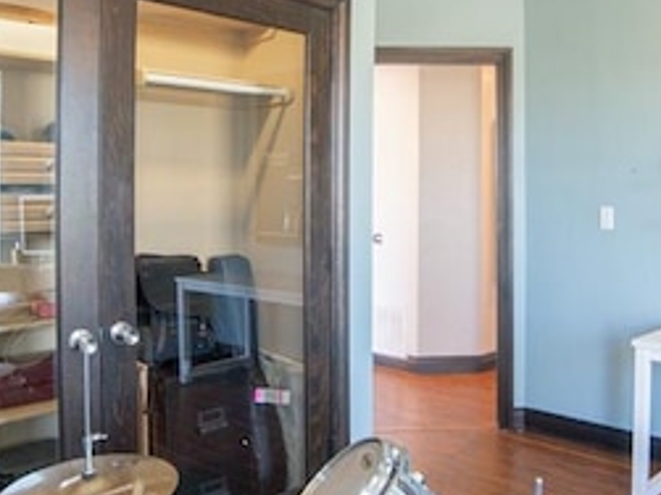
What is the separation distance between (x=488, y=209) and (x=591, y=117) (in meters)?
1.72

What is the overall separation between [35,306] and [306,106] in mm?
1126

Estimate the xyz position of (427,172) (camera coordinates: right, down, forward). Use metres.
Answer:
(0.77, -0.57, 5.09)

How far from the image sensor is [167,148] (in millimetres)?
2442

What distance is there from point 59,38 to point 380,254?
11.7 ft

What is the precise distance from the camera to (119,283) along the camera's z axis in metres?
2.28

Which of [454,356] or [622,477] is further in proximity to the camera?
[454,356]

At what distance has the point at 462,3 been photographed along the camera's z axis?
370 cm

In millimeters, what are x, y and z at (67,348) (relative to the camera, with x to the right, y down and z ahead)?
(-725, 285, 2216)

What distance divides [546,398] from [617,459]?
542 mm

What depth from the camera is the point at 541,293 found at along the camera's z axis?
12.0 feet

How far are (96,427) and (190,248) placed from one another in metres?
0.64

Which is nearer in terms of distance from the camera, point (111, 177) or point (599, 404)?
point (111, 177)

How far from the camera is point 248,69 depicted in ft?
8.58

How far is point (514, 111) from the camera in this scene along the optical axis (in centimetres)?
367

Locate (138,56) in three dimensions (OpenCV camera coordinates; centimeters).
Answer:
(-57, -61, 230)

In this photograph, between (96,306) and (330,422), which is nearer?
(96,306)

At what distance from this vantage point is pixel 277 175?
8.87ft

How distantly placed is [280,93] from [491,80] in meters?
2.75

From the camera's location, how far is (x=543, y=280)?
3.65 m

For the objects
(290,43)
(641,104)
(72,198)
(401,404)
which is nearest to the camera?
(72,198)

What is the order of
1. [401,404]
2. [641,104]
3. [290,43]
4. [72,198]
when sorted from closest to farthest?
[72,198] → [290,43] → [641,104] → [401,404]

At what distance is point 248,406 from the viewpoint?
2755mm
